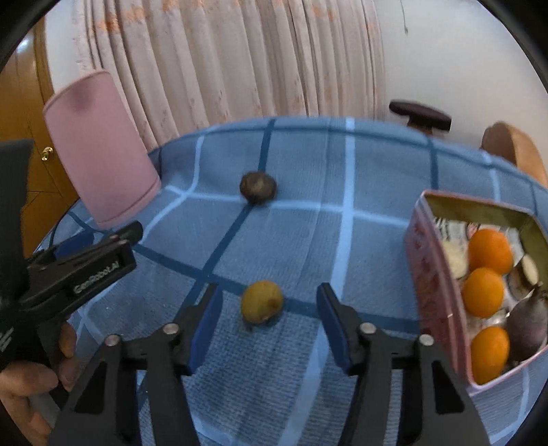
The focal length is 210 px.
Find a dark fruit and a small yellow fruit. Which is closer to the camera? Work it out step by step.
Dark fruit: pixel (257, 187), depth ~ 21.3 cm
Small yellow fruit: pixel (261, 301), depth ~ 12.2 cm
Comparison: 12.2 < 21.3
Closer: small yellow fruit
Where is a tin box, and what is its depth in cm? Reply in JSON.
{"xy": [427, 274], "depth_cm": 10.8}
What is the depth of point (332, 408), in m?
0.084
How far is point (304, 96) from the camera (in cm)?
110.1
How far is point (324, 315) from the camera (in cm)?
9.0
